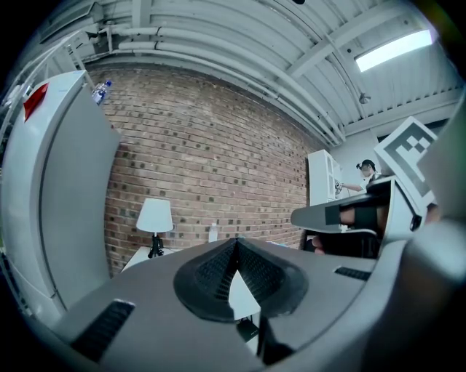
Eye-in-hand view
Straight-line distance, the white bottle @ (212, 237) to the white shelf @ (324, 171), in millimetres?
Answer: 1492 mm
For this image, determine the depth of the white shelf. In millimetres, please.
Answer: Close to 1184 mm.
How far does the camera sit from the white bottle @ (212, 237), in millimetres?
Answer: Around 753 mm.
